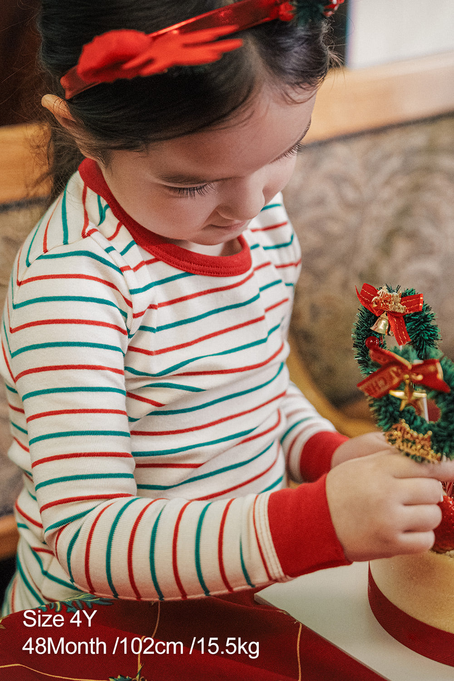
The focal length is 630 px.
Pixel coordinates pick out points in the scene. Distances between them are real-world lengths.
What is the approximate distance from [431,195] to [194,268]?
634 millimetres

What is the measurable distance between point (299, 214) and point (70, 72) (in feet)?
1.79

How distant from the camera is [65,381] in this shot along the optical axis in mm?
492

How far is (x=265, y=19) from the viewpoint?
1.39 ft

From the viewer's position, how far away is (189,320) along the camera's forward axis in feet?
1.95

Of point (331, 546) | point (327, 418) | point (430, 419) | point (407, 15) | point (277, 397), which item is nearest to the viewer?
point (331, 546)

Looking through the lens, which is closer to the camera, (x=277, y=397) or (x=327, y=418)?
(x=277, y=397)

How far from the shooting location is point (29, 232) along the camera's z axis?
0.75 m

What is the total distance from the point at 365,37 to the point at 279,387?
0.93 metres

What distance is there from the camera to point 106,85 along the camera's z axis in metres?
0.45

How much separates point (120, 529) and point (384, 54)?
3.92 ft

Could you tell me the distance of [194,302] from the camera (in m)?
0.60

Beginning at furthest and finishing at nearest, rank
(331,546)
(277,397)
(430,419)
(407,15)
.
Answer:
1. (407,15)
2. (277,397)
3. (430,419)
4. (331,546)

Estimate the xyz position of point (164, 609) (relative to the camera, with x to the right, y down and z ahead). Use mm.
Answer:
(-52, 221, 518)

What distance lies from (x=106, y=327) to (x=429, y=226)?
0.74 meters

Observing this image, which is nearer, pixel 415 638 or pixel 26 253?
pixel 415 638

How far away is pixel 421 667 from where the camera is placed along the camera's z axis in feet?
1.46

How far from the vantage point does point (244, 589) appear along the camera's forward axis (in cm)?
49

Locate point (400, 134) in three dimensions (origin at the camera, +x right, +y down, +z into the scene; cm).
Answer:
(29, -34, 104)

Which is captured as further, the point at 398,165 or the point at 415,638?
the point at 398,165

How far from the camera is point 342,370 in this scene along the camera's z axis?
1.05 m

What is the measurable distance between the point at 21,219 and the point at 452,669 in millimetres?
636

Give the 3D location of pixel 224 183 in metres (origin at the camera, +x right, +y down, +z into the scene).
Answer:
(0.00, -0.12, 0.48)
